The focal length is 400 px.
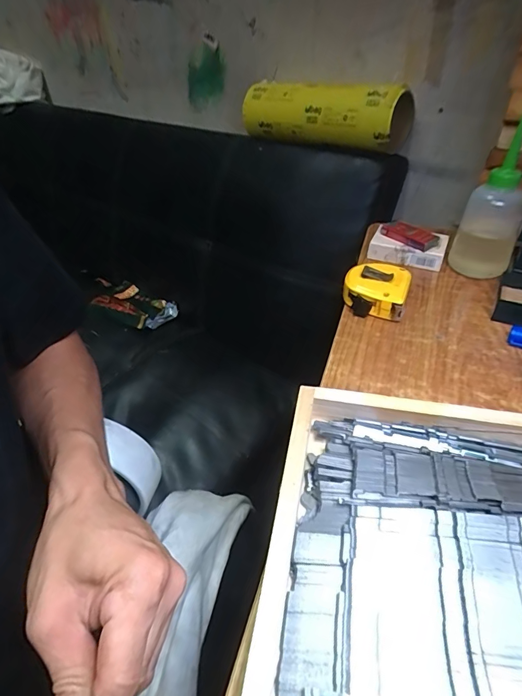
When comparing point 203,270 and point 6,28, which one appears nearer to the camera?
point 203,270

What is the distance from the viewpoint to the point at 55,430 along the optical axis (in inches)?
12.04

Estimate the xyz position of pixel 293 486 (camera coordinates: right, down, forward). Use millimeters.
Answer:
(20, 87, 250)

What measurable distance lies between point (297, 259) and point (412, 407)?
664 millimetres

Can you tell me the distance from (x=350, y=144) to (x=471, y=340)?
0.499 m

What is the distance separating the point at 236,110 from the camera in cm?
89.9

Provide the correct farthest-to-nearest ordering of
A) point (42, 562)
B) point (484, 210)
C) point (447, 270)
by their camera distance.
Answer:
1. point (447, 270)
2. point (484, 210)
3. point (42, 562)

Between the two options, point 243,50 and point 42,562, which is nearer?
point 42,562

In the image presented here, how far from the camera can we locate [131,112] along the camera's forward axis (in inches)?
49.05

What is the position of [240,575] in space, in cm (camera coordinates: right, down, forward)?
(-2.2, 24.8, 43.5)

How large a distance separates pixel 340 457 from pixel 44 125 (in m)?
1.424

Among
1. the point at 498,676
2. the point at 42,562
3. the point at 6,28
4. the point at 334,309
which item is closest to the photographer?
the point at 498,676

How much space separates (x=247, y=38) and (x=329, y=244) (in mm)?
480

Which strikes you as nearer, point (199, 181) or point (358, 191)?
point (358, 191)

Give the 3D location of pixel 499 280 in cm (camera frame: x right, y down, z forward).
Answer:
(27.1, -7.7, 45.4)

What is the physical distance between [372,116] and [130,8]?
2.572ft

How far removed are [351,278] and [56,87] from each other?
5.043 feet

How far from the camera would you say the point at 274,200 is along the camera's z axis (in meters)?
0.873

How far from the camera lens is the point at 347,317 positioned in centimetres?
43.3

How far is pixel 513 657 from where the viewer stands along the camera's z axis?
19.2 cm

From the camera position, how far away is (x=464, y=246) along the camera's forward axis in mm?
481

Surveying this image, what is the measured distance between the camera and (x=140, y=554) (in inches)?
8.40

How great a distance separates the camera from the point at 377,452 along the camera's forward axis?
273mm
